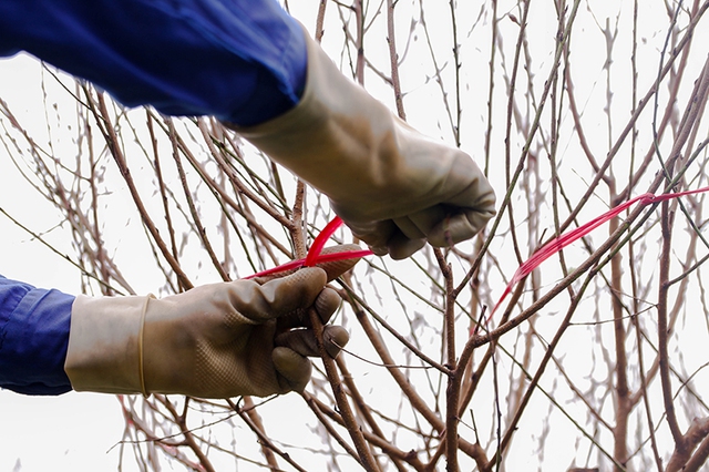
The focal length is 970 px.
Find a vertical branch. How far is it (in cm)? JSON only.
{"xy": [664, 324], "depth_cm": 86.5}
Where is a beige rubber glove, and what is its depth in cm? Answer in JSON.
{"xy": [206, 338], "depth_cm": 80.1}
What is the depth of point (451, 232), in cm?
74.3
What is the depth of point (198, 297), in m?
0.811
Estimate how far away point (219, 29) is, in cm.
59.3
